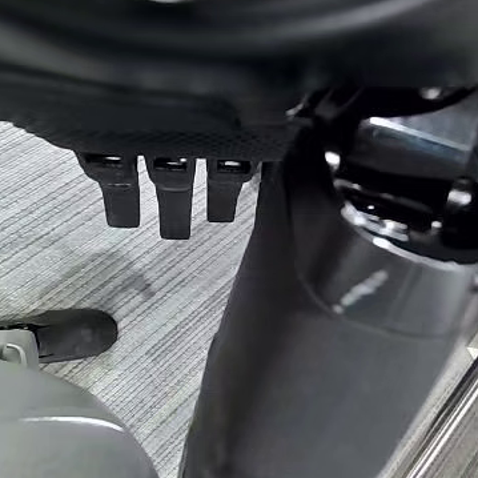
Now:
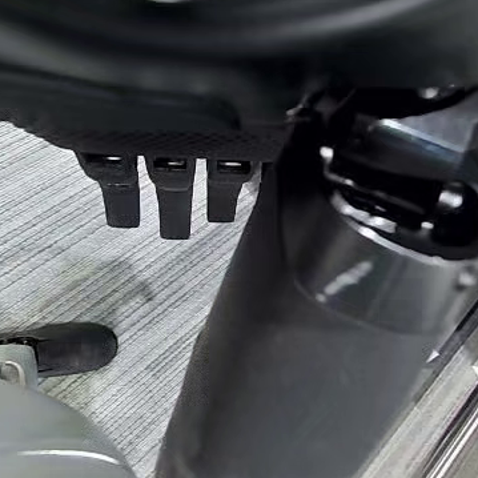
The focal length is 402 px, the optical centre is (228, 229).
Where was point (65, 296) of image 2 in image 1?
[64, 283]
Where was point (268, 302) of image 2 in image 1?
on the gripper
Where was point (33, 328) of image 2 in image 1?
[33, 314]
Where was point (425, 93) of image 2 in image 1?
on the gripper
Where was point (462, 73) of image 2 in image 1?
on the gripper
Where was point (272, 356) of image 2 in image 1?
moved
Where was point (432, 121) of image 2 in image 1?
on the gripper
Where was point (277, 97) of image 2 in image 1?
on the gripper
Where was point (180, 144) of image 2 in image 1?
on the gripper
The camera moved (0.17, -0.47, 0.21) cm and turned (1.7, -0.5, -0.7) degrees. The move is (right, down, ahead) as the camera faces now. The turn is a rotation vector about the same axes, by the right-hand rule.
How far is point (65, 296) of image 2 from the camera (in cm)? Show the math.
Same point in image 1: (64, 283)
Lens distortion: small
Corrected for the turn = (64, 283) rotated by (-1.7, 0.5, 0.7) degrees = (67, 293)
Parallax in y = 293 − 296 = -3 px, too small to triangulate
Depth ≈ 59.7 cm
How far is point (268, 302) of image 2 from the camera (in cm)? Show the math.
Same point in image 1: it moves with the camera, so can't triangulate
Depth ≈ 7.0 cm
